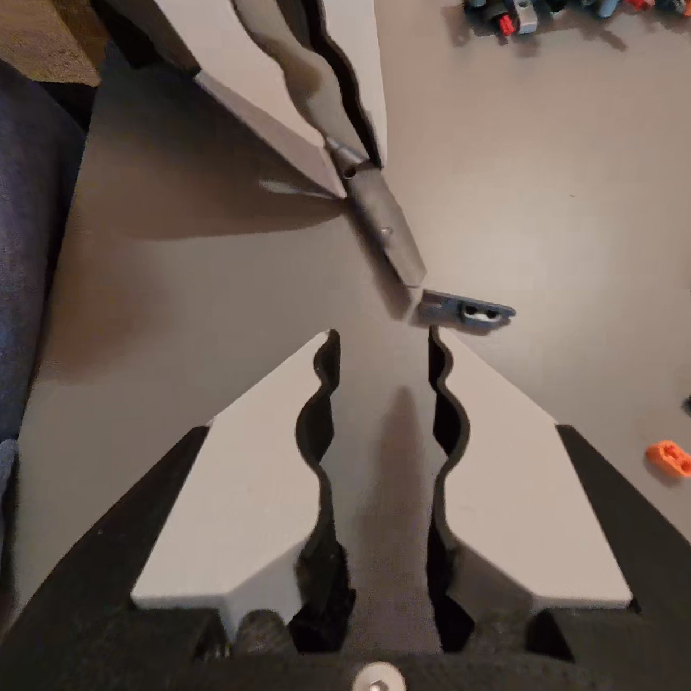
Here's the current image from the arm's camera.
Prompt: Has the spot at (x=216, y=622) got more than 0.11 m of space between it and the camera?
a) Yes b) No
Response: b

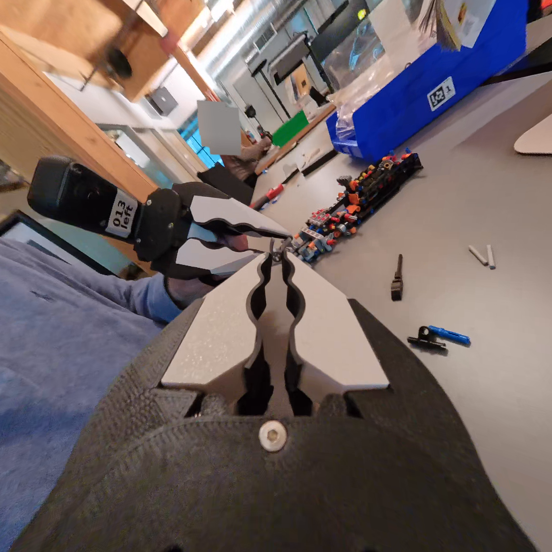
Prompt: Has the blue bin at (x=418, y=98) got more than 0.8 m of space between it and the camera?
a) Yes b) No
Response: b

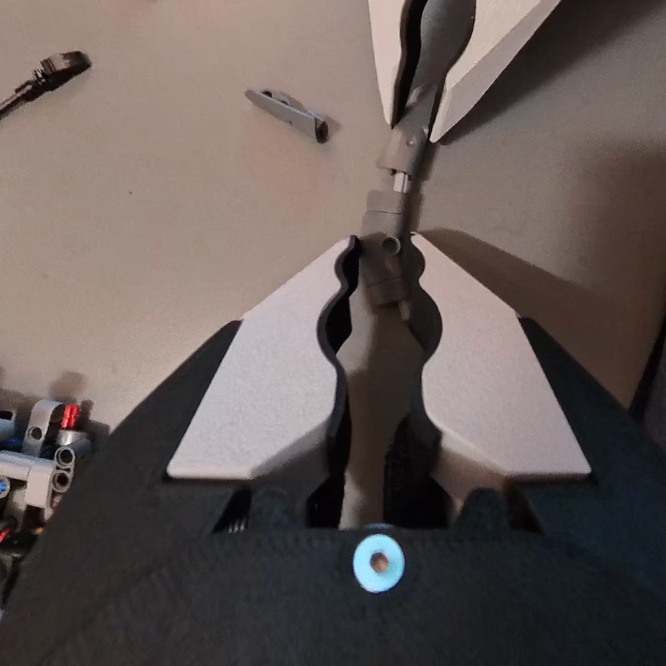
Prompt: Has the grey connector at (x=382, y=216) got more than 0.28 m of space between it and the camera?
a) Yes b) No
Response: b

